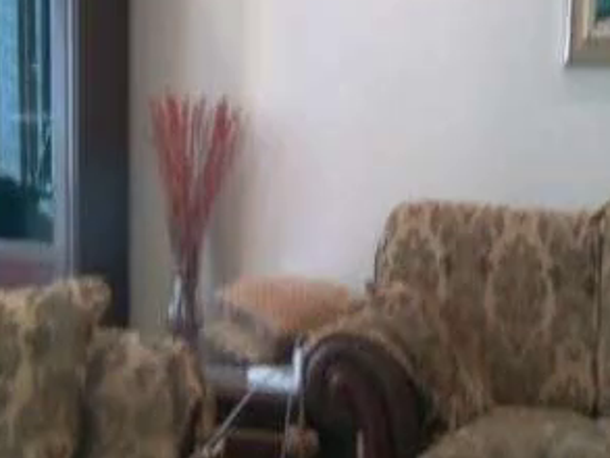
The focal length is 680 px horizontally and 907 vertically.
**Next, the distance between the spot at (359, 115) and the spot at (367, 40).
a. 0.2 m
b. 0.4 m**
a

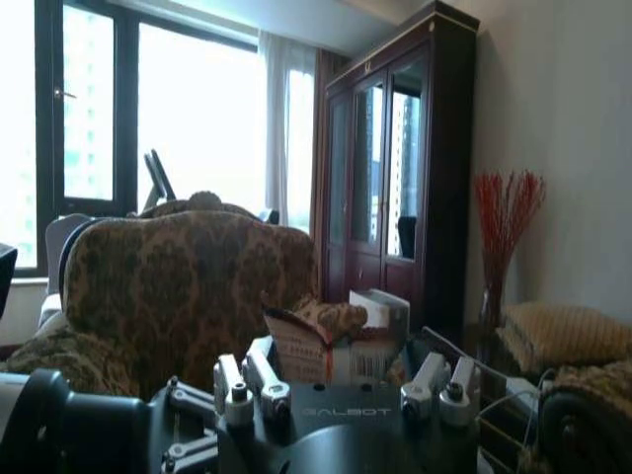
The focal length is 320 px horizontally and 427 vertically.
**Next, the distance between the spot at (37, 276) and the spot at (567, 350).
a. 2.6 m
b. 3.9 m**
b

